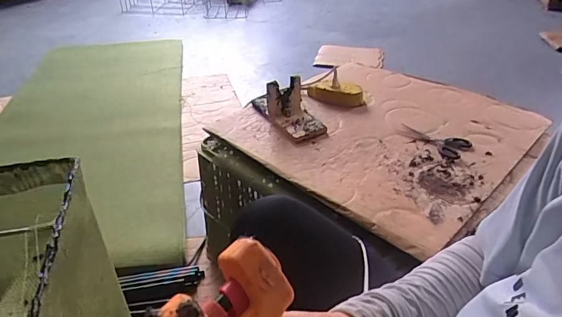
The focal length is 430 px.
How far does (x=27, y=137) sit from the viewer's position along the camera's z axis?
1.448 meters

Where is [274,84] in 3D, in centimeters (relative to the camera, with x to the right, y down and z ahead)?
(-1.4, -15.9, 92.2)

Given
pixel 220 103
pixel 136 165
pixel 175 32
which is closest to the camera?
pixel 136 165

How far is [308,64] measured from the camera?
2060 millimetres

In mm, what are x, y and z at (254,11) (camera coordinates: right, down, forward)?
(-169, -938, 2739)

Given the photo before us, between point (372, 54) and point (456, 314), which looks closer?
point (456, 314)

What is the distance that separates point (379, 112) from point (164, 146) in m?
0.795

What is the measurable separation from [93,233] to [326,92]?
2.180 feet

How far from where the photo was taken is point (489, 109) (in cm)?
97.7

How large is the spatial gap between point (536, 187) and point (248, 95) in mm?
1548

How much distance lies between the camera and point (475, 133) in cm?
89.8

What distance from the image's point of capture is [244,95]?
1817mm

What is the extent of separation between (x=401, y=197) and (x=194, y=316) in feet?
1.805

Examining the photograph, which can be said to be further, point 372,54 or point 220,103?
point 372,54

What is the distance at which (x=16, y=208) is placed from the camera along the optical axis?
47.7cm

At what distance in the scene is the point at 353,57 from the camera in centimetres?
209.2

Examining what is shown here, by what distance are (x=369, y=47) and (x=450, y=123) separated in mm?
1400

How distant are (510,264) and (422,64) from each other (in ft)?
6.543

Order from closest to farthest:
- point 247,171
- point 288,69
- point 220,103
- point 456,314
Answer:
point 456,314
point 247,171
point 220,103
point 288,69

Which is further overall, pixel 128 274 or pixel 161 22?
pixel 161 22

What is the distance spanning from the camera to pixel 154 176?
4.339ft

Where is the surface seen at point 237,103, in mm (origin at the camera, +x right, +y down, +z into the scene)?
(-175, -223, 1734)

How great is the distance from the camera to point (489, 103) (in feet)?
3.288
